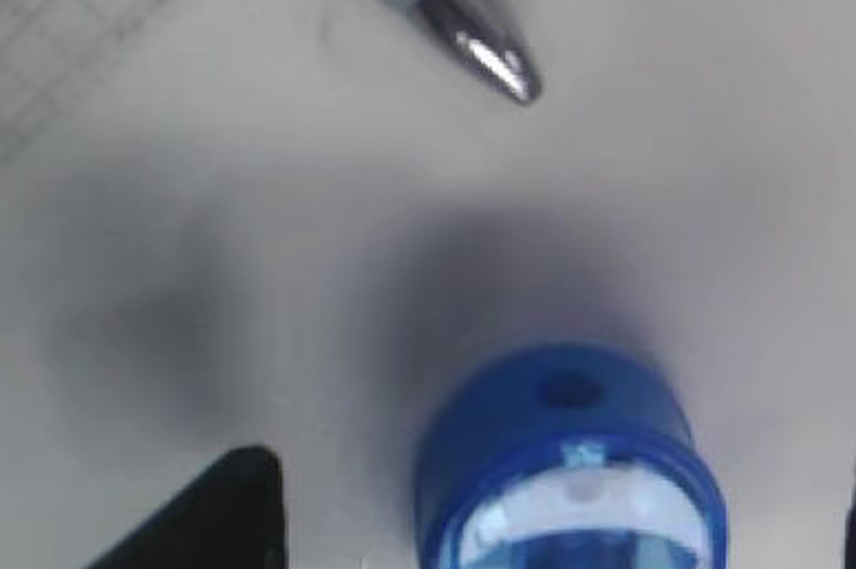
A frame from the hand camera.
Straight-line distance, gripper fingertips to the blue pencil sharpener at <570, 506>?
4 mm

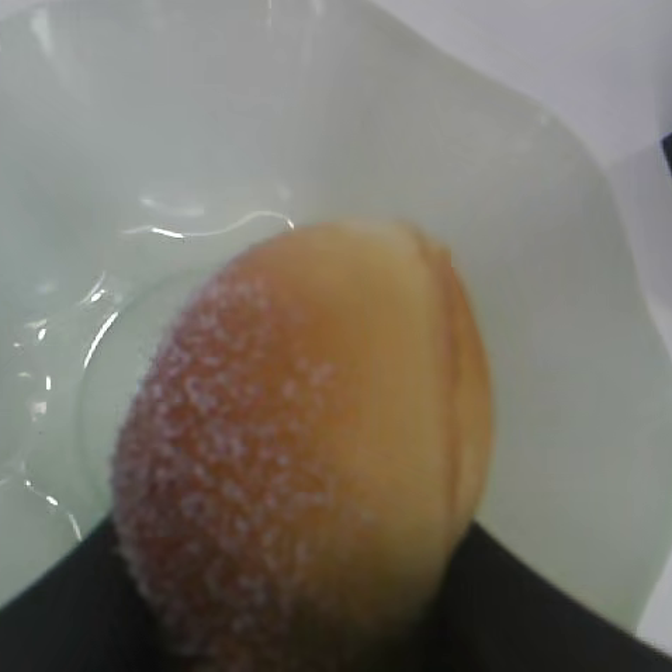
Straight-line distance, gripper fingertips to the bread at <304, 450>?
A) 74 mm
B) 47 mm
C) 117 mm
B) 47 mm

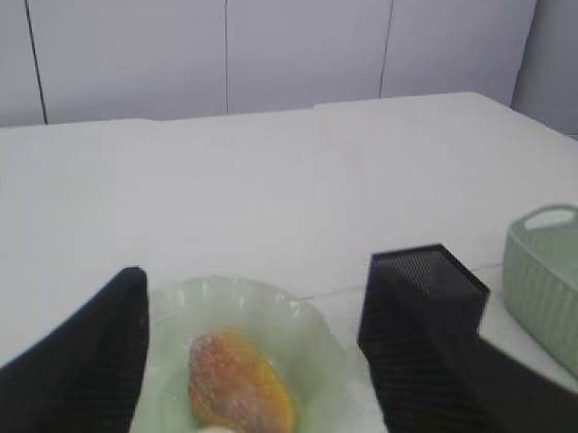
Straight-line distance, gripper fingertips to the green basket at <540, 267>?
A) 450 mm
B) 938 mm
A) 450 mm

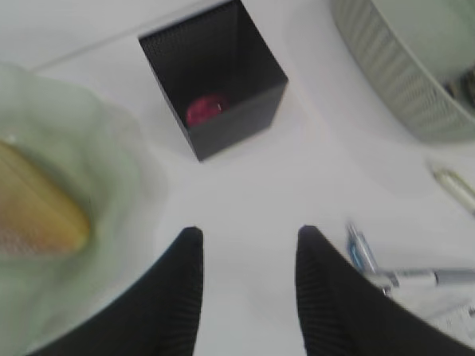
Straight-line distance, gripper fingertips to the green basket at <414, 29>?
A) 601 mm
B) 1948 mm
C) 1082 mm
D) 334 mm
D) 334 mm

